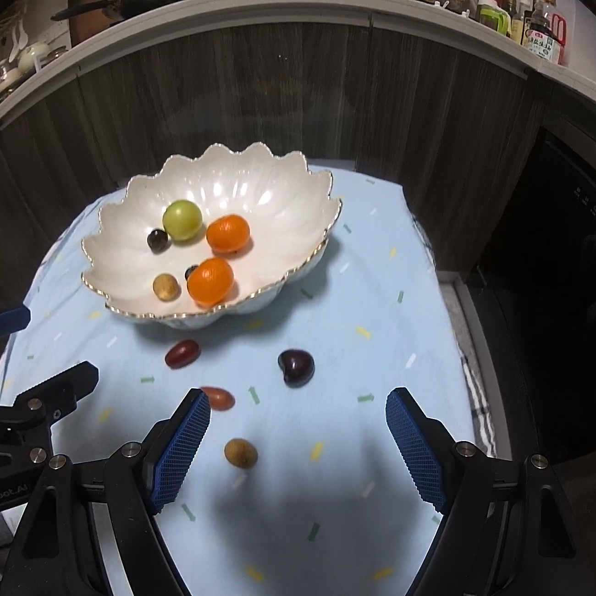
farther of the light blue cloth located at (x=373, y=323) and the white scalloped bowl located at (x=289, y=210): white scalloped bowl
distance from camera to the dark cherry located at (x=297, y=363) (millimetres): 218
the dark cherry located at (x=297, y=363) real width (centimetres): 2.5
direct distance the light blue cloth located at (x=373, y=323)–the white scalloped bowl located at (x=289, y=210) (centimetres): 17.6
